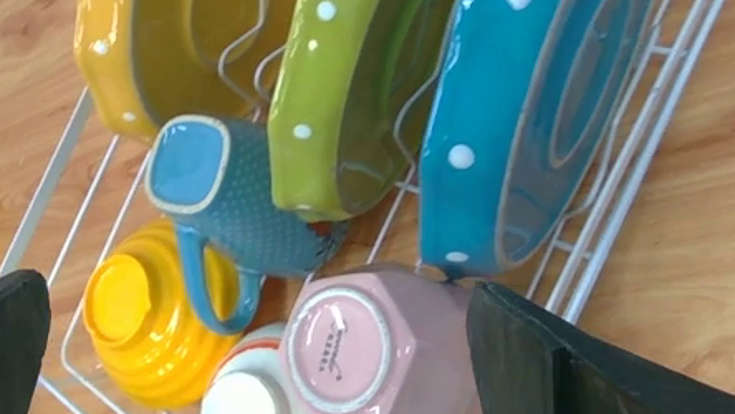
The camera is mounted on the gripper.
Suppose a half-photo thumbnail must exclude the part of the blue plate at 545,32. Which half, right or left, should it show? left
If the items were numbered upward starting from the bottom of the picture, which of the cup or the blue mug gets the larger number? the blue mug
Drawing a vertical divider line midway between the cup and the blue mug, which side of it is the blue mug on, left or right? left
To centre the blue mug by trimming the frame, which side should I trim, left or right? right
If a loop walks image rows from top to bottom, which of the cup or the blue mug does it hit last? the cup
